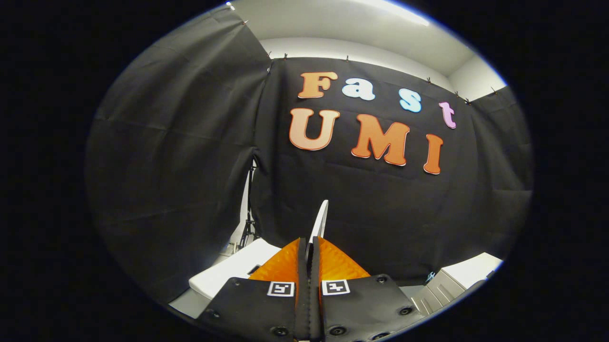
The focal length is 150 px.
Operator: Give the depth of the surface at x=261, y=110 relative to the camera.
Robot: Close to 45.2in.
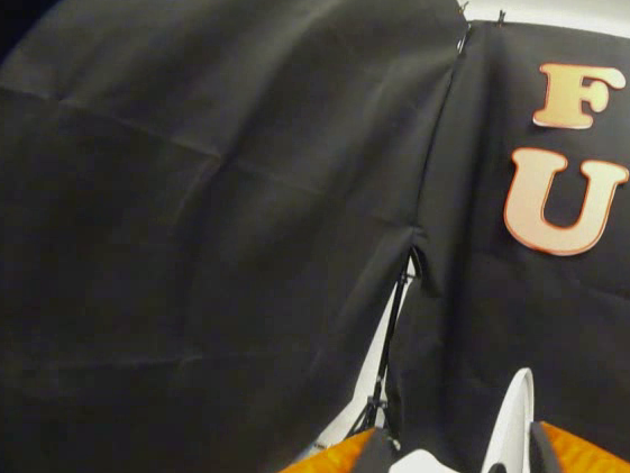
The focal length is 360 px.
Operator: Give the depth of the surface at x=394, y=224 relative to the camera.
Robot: Close to 47.4in.
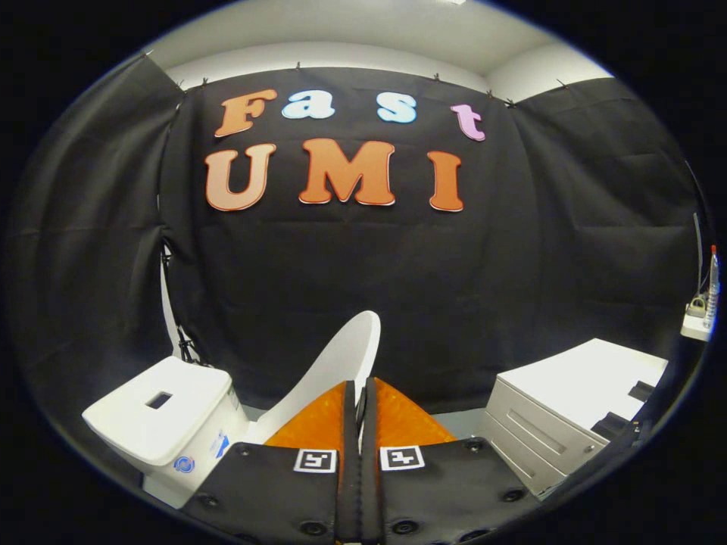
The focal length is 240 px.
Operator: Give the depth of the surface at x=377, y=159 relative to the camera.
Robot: Close to 38.6in.
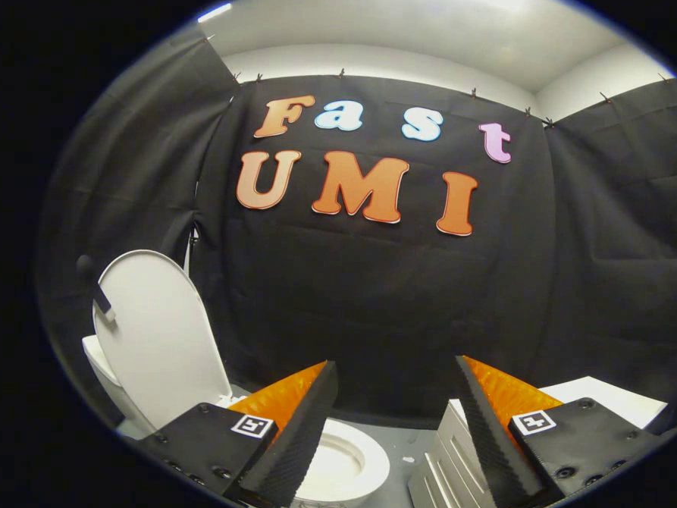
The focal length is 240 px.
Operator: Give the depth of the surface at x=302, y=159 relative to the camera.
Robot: Close to 45.9in.
